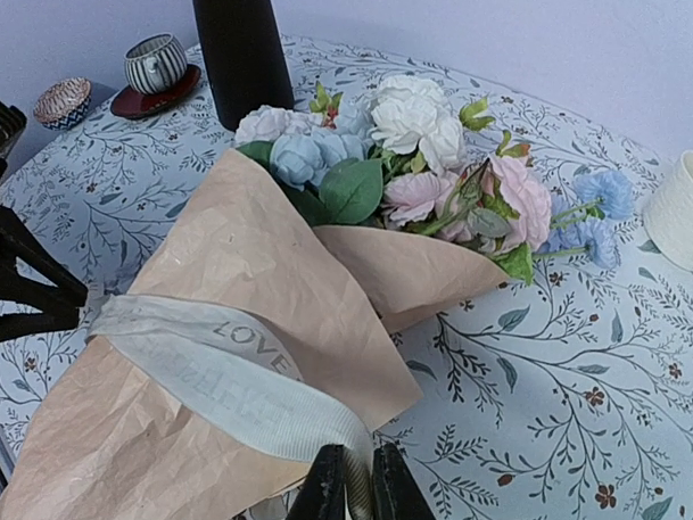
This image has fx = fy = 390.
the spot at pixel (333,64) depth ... 0.55 m
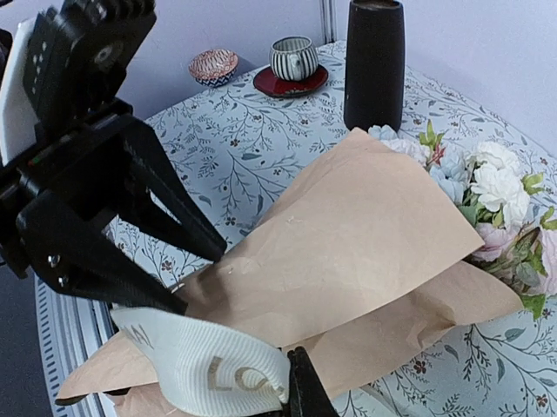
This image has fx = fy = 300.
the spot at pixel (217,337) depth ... 0.07 m
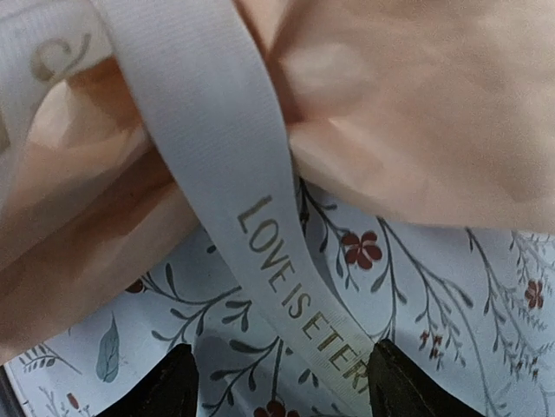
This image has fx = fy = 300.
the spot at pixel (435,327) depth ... 0.10 m
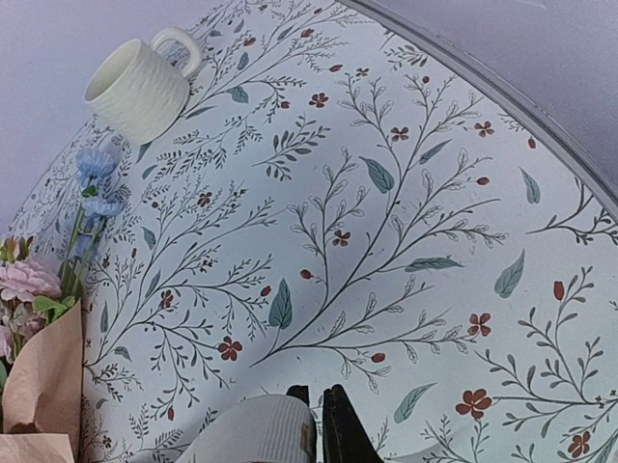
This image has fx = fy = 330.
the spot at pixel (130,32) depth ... 0.37 m
